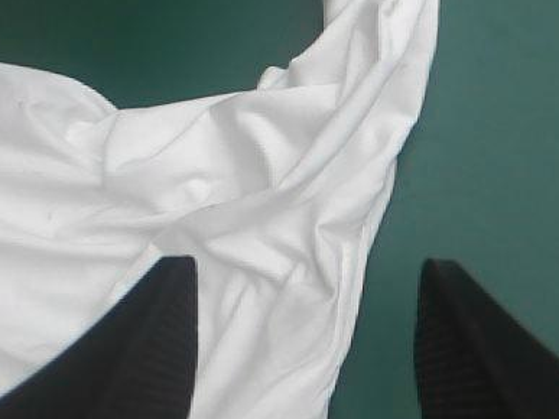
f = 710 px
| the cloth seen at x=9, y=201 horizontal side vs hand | Left |
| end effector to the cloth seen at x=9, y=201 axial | 25 cm |
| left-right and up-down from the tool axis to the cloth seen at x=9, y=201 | 16 cm to the left, 11 cm down |
